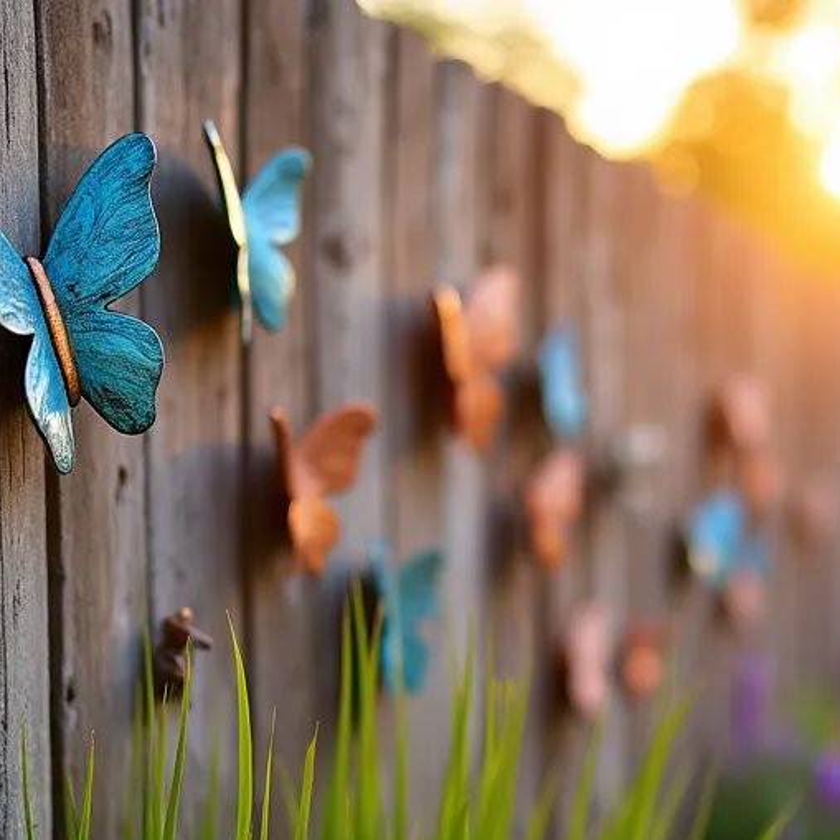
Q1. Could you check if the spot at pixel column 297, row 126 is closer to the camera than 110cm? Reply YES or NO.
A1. NO.

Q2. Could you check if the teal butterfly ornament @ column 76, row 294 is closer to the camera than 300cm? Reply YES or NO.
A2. YES.

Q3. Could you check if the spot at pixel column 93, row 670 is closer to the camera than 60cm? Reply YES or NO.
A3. NO.

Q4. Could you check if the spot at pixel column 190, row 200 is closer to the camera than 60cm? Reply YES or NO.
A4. NO.

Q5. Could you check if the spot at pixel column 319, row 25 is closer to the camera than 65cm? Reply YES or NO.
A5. NO.

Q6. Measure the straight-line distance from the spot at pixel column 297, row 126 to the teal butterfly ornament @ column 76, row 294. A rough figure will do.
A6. Approx. 36cm.

